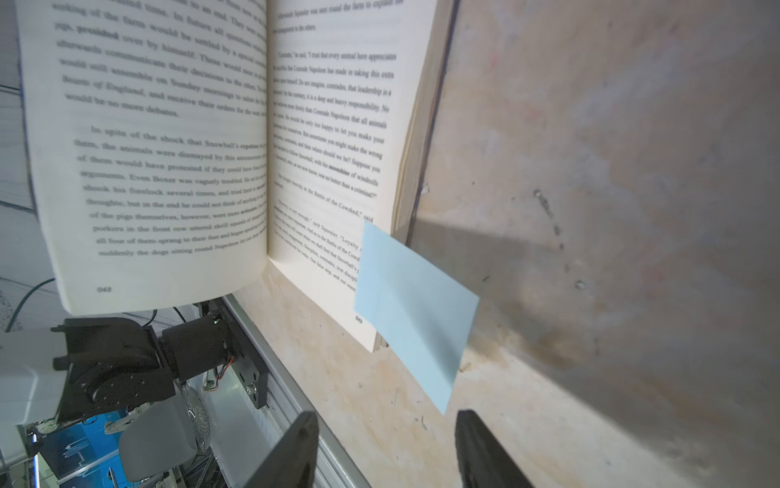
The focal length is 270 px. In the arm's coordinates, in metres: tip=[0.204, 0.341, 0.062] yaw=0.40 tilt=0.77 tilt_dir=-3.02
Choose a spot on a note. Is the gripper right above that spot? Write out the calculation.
Note: pixel (415, 308)
Going straight down, the gripper lands at: (429, 375)
Offset right in the picture ≈ -0.011 m
Offset up in the picture ≈ 0.022 m
Picture right, in the arm's axes = (cos(yaw), sin(yaw)) = (cos(0.40), sin(0.40)) = (0.921, 0.389)
Picture up, in the arm's axes = (-sin(yaw), cos(yaw)) = (-0.389, 0.921)
Move = offset right × picture right + offset up × picture up = -0.011 × (0.921, 0.389) + 0.022 × (-0.389, 0.921) = (-0.019, 0.016) m
Target = tip + move = (0.204, 0.341) + (-0.019, 0.016) = (0.185, 0.357) m
Length of the move = √((-0.019)² + 0.016²) = 0.025 m
Lined up (within 0.02 m)? 0.025 ≥ 0.02, so no
